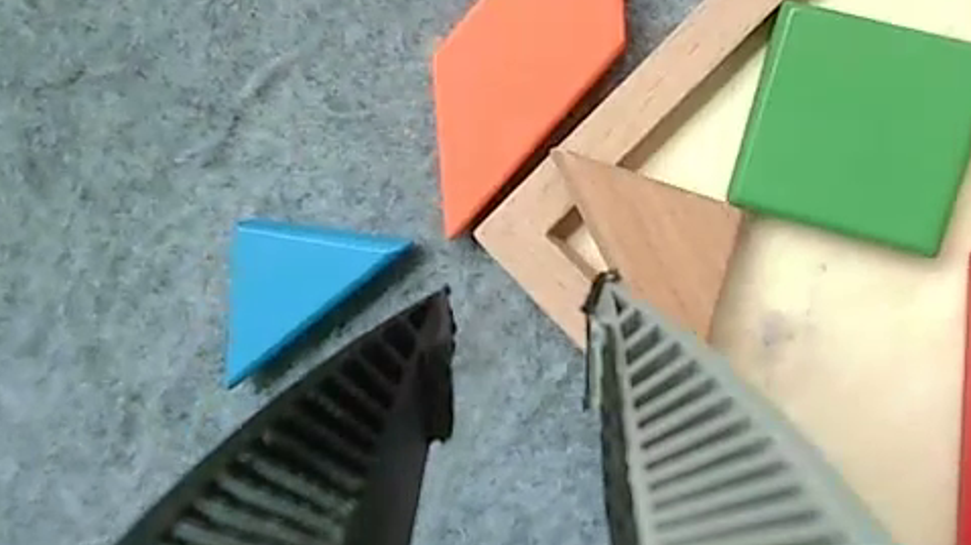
The green square width?
1: 0.04 meters 2: 0.02 meters
Answer: 1
Which is closer: the blue triangle, the green square?
1: the green square 2: the blue triangle
Answer: 1
Next, the distance between the green square at (870, 108) and the blue triangle at (291, 275).
1: 0.11 meters 2: 0.25 meters 3: 0.16 meters
Answer: 1
